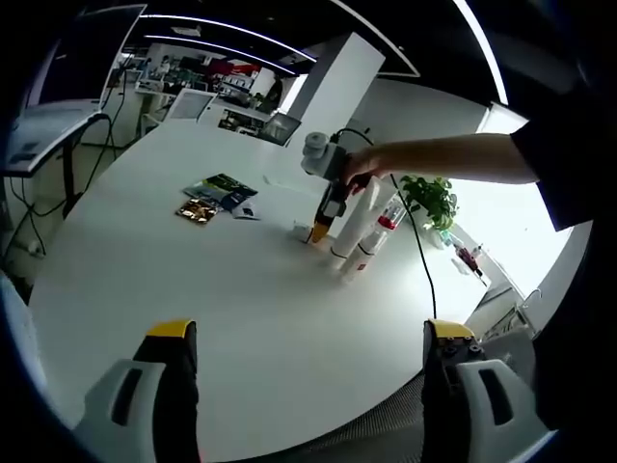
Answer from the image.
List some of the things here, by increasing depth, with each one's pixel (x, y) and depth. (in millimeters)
- white bottle: [378, 194], 311 mm
- brown snack packet: [200, 211], 328 mm
- white bottle: [388, 222], 351 mm
- small white packet: [247, 209], 405 mm
- green potted plant: [440, 204], 934 mm
- computer monitor: [190, 103], 1194 mm
- black mesh chair: [279, 129], 2062 mm

